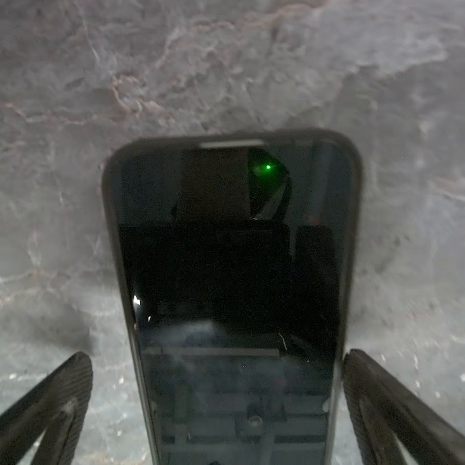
what correction lines the end effector up with the phone located at [231, 214]? horizontal and vertical
Use centimetres. A rough figure will do.
Answer:
Needs 0 cm to the right and 5 cm up to point at the phone located at [231, 214].
